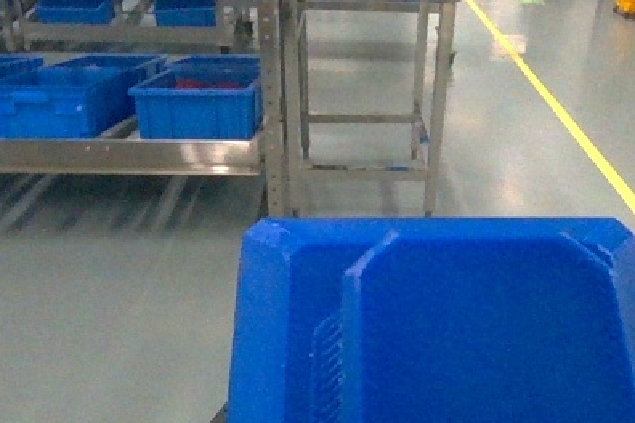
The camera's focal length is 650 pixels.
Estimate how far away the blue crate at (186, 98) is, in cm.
189.8
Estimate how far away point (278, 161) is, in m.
2.130
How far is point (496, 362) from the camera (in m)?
0.064
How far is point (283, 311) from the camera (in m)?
0.067
